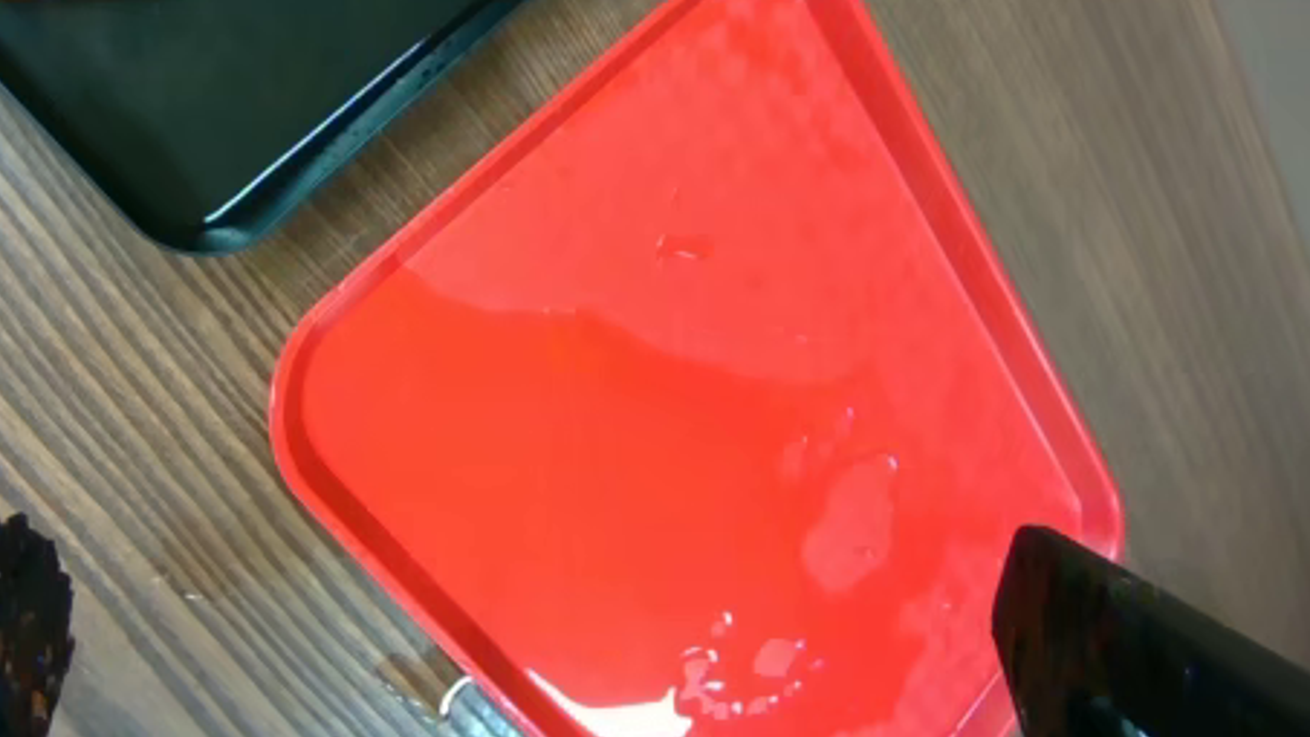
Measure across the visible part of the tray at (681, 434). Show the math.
Actual size ~ 29.9 cm
Opposite edges: (479, 679), (987, 241)
Size in the image = sqrt((987 - 479)**2 + (679 - 241)**2) = 671 px
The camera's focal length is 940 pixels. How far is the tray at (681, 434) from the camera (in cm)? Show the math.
Depth = focal length * actual size / size in the image = 940 * 29.9 / 671 = 41.9 cm
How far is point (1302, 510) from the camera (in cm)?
60.6
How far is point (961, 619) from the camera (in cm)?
47.1
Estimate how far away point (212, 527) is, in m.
0.314
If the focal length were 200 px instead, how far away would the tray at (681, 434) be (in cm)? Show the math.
Depth = focal length * actual size / size in the image = 200 * 29.9 / 671 = 8.9 cm
